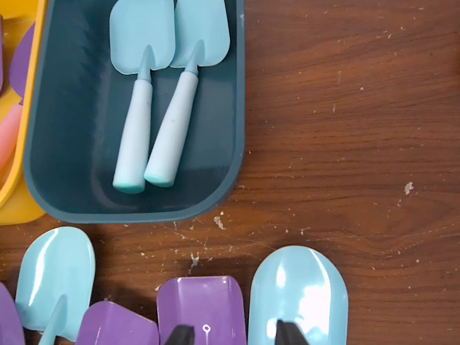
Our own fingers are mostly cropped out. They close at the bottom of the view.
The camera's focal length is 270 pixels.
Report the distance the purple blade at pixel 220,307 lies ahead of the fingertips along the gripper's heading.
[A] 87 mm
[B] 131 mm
[A] 87 mm
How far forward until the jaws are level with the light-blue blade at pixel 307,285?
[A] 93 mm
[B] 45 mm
[A] 93 mm
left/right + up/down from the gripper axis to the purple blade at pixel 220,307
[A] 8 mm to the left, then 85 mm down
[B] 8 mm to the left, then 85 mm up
[A] 8 mm to the left, then 85 mm down
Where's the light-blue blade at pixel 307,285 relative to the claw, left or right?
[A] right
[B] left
[A] right
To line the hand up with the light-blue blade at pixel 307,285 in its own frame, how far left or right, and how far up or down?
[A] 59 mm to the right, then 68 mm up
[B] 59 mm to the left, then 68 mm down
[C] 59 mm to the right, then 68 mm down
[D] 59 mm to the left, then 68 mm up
[C] 59 mm to the right, then 68 mm down
